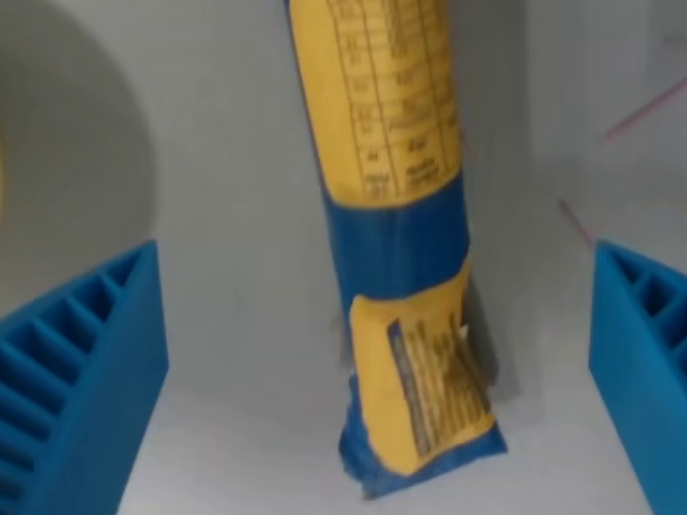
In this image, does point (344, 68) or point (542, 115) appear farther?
point (542, 115)

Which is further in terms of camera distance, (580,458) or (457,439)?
(580,458)

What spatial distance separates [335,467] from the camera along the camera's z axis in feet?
0.97

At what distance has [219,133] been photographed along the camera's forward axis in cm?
25.8

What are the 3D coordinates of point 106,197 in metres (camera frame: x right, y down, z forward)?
(-0.058, -0.015, 0.266)

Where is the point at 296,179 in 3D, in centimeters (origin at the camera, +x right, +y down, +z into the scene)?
(-1.1, -1.9, 26.2)

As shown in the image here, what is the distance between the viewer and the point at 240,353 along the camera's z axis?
0.924 feet

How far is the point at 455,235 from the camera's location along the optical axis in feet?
0.78

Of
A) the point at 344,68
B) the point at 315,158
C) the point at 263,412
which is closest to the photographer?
the point at 344,68

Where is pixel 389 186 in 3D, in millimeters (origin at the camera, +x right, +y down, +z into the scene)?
(10, -15, 228)

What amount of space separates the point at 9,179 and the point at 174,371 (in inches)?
2.50

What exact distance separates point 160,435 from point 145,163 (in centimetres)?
7.6

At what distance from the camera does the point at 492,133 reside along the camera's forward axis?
25.5 cm

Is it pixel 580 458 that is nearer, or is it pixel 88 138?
pixel 88 138

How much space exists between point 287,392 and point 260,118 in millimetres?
75

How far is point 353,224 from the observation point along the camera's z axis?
23.5 centimetres

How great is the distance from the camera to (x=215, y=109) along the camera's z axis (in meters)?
0.26

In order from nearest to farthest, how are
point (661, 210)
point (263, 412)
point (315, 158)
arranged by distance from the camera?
point (315, 158) < point (661, 210) < point (263, 412)

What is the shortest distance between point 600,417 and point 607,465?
0.050ft

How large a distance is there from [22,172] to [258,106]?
6.0 cm

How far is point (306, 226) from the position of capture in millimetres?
267

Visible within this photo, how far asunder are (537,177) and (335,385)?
7.6 centimetres

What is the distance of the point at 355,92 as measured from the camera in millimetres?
220
